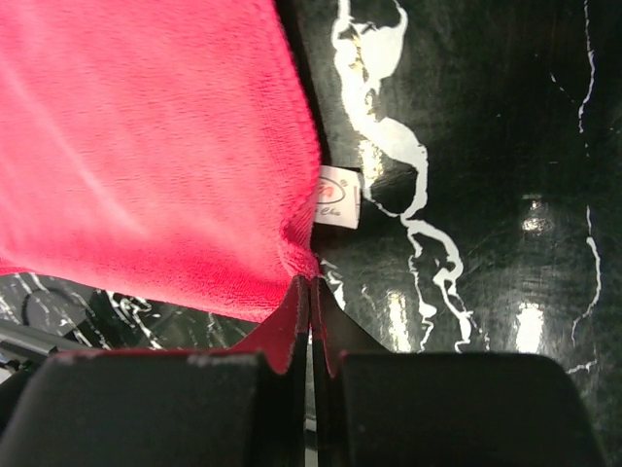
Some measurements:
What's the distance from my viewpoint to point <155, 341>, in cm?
28.6 centimetres
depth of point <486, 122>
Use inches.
4.3 inches
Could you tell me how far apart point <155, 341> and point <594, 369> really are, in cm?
27.0 centimetres
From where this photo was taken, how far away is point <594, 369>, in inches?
5.3 inches
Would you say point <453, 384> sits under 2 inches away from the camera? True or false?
True
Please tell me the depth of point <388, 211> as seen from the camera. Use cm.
13.8 centimetres
